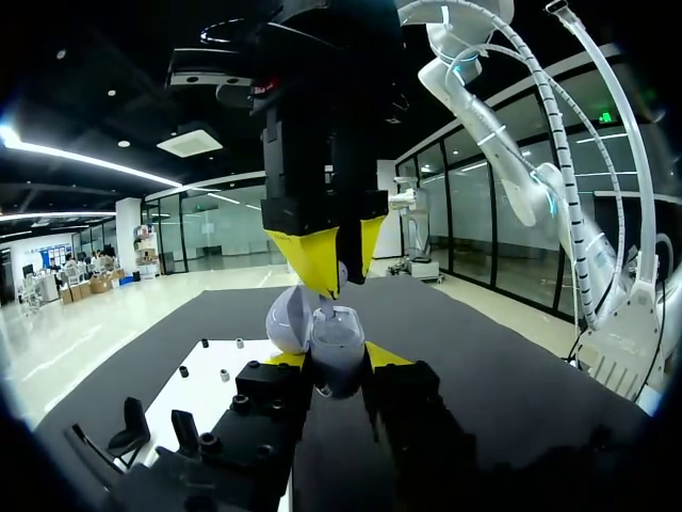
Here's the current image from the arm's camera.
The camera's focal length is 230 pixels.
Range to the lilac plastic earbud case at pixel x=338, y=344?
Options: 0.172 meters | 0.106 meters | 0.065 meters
0.106 meters
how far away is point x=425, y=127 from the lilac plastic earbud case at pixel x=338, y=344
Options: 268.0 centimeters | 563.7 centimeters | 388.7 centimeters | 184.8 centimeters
388.7 centimeters
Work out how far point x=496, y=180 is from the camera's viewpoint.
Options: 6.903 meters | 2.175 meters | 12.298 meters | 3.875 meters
2.175 meters
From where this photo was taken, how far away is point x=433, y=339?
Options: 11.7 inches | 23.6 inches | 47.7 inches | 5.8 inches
11.7 inches
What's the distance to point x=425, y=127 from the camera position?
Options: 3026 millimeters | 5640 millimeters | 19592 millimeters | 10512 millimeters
3026 millimeters
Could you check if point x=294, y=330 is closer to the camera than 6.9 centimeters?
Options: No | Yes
No
